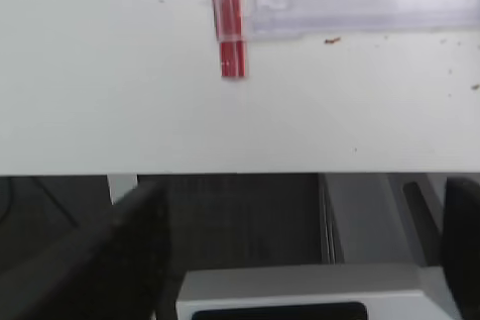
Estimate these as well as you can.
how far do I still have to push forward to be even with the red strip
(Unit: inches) 4.4
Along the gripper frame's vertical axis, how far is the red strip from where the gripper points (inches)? 0.3 up
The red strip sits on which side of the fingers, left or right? left
